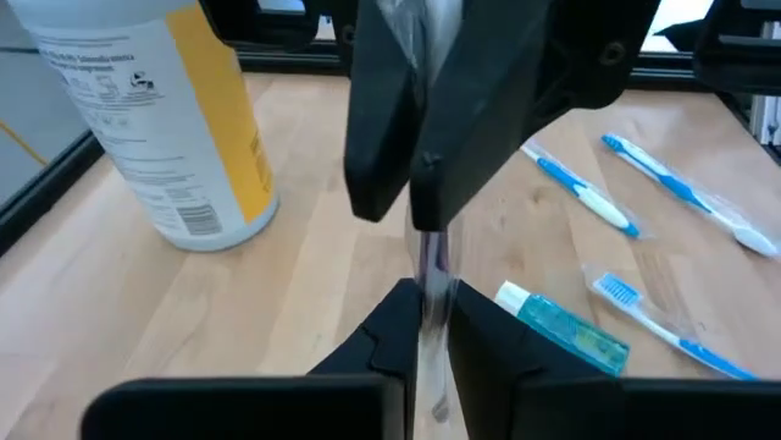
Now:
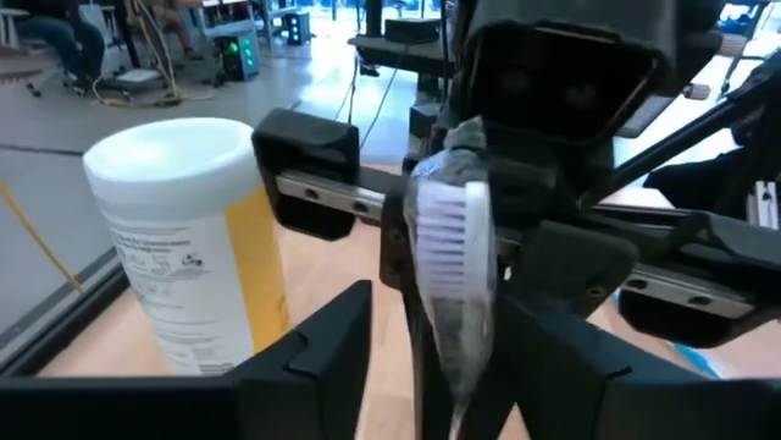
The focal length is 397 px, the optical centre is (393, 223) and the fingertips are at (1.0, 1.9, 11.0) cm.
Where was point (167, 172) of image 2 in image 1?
out of view
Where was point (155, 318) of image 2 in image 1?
[119, 156]
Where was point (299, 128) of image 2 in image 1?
out of view
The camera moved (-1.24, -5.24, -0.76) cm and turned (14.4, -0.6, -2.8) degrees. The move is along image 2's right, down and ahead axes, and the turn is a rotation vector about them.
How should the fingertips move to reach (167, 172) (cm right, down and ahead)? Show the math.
Match in image 1: out of view, so can't triangulate
Depth ~ 22.1 cm
Right of the camera = (x - centre x) * depth / focal length = (167 - 393) * 22.1 / 397 = -12.6 cm
Down from the camera = (y - centre y) * depth / focal length = (172 - 223) * 22.1 / 397 = -2.8 cm
From the fingertips = (right, down, depth) - fingertips = (-12.6, -2.8, 22.1) - (1.0, 1.9, 11.0) = (-13.6, -4.7, 11.1) cm
Between the fingers? no
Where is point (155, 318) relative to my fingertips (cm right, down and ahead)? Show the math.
Match in image 1: (119, 156)
Lens distortion: small
Corrected for the turn = (119, 156) rotated by (-14.4, 0.6, 2.8) degrees = (130, 244)
Parallax in y = 244 - 318 = -74 px
Pixels from centre = 244 - 223 = 21 px
Depth = (focal length * move down - pixels from centre * move ahead) / parallax = (397 * (-5.24) - 21 * (-0.76)) / (-74) = (-2080.28 - (-15.96)) / (-74) = -2064.32 / (-74) = 27.9 cm
Right of the camera ~ -17.0 cm
Down from the camera ~ 6.7 cm
From the fingertips = (right, down, depth) - fingertips = (-17.0, 6.7, 27.9) - (1.0, 1.9, 11.0) = (-18.0, 4.8, 16.9) cm
Between the fingers? no
